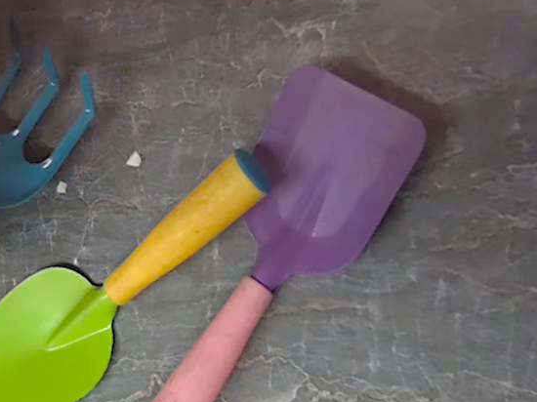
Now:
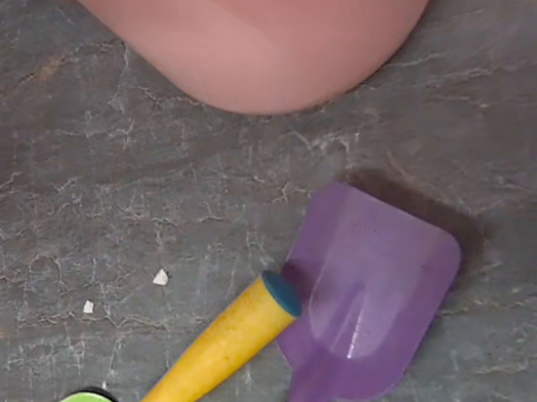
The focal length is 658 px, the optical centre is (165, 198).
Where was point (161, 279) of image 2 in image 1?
[134, 161]
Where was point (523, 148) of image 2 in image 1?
[493, 40]
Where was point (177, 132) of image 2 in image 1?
[155, 16]
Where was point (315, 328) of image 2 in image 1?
[283, 207]
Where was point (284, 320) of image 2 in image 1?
[254, 196]
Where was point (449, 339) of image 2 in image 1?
[409, 219]
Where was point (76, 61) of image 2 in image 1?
out of view
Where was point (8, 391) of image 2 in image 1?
out of view
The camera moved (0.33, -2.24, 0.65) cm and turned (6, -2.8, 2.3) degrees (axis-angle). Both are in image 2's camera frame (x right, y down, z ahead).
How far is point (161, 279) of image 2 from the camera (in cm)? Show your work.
In image 1: (134, 161)
Lens distortion: small, but non-square pixels can throw off triangulation
Depth by eye ~ 36.9 cm
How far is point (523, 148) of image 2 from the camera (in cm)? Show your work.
In image 1: (493, 40)
Lens distortion: small, but non-square pixels can throw off triangulation
Depth by eye ~ 30.6 cm
